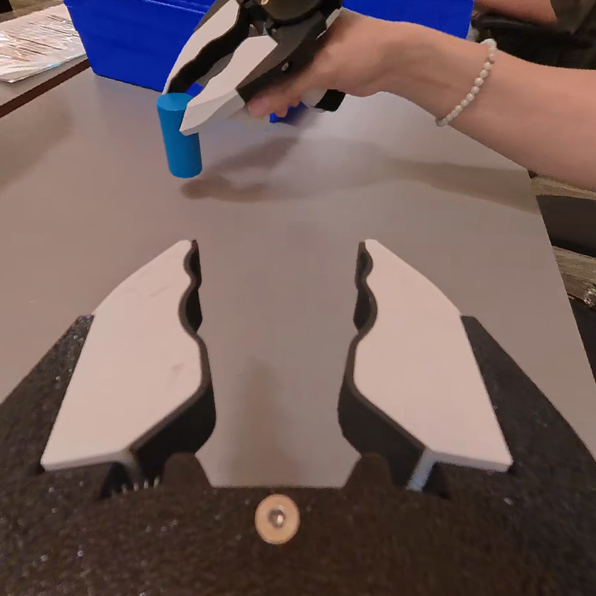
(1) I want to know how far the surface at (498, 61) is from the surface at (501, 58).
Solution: 0.4 cm
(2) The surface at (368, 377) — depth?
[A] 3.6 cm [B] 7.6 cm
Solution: [B] 7.6 cm
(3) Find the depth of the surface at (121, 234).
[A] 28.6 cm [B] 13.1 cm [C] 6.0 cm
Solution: [A] 28.6 cm
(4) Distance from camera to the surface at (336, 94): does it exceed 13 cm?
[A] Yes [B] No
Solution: [A] Yes
